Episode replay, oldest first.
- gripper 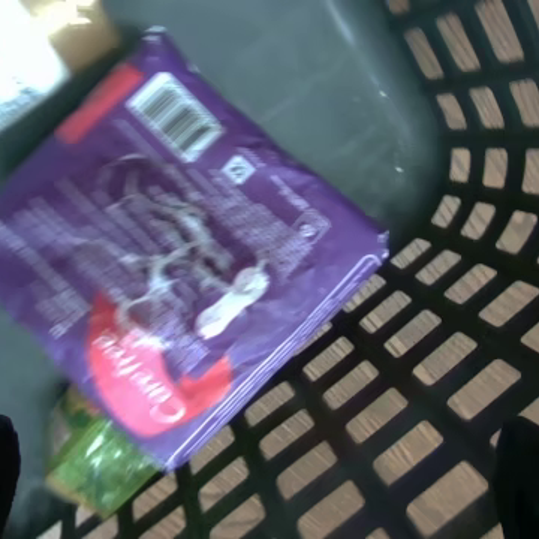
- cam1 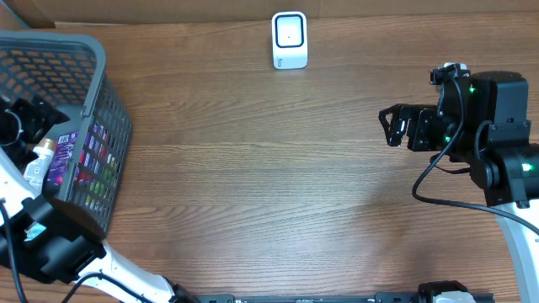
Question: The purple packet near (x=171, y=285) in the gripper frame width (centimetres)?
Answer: 12.0 cm

